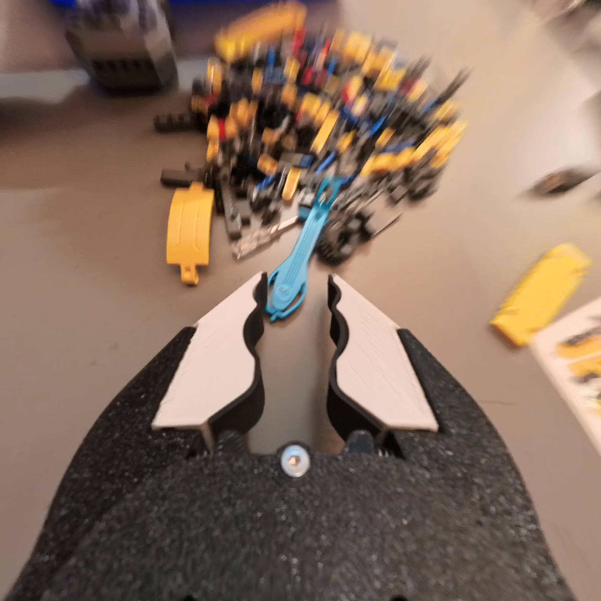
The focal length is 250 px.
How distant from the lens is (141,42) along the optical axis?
173mm

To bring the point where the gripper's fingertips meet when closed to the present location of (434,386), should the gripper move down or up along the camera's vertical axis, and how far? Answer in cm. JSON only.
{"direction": "down", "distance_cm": 3.9}

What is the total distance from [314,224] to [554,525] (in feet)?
0.739

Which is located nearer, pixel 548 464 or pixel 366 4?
pixel 548 464

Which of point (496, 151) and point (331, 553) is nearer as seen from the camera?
point (331, 553)

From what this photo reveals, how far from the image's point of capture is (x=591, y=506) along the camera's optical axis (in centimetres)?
14.7

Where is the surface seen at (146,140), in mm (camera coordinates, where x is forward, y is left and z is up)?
(192, 117, 122)

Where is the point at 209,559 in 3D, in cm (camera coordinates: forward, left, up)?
(4.0, 1.4, -4.1)

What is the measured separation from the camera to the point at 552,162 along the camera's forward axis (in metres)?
0.227

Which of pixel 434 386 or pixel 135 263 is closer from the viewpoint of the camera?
pixel 434 386

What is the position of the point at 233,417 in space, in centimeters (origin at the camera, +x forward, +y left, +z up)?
(6.7, 1.8, -3.1)

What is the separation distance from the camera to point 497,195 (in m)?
0.211

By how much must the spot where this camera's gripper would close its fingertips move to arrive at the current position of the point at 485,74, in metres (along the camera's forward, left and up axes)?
(0.101, -0.186, 0.213)

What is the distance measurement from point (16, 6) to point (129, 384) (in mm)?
373

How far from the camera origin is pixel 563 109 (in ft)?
0.819

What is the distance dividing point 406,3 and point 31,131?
1.255 ft

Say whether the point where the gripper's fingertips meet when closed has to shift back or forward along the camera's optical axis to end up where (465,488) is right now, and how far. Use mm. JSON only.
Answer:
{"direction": "back", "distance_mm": 101}

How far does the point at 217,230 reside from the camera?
0.176 metres

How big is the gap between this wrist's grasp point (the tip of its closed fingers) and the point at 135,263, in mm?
109

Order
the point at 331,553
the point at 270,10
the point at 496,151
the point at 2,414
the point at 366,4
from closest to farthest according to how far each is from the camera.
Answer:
the point at 331,553, the point at 2,414, the point at 496,151, the point at 270,10, the point at 366,4

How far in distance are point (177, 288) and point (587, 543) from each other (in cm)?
28.0

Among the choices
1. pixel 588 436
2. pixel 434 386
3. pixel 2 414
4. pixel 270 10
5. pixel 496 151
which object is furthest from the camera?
pixel 270 10

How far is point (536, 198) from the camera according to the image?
0.699 feet

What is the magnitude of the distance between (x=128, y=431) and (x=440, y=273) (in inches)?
7.73

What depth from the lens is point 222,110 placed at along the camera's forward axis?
198mm

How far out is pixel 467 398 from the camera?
69 millimetres

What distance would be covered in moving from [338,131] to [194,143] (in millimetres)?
115
